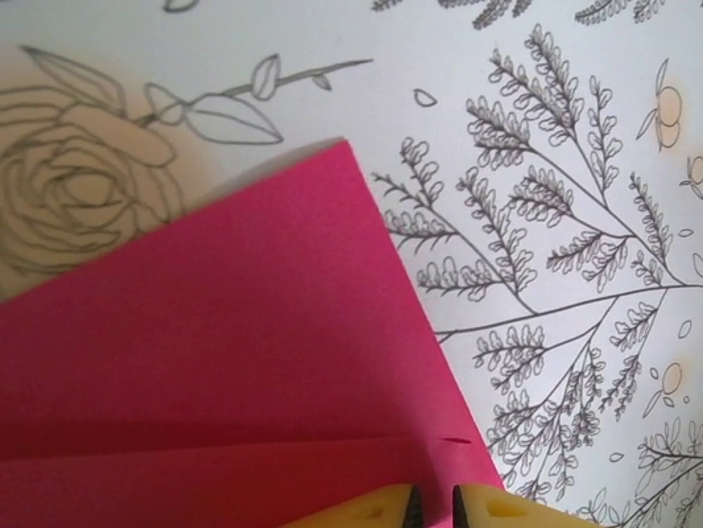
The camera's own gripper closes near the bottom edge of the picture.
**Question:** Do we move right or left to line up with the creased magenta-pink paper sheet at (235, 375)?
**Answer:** left

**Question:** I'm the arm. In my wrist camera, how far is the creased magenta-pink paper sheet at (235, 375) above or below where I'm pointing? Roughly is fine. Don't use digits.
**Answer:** up thirty-three millimetres

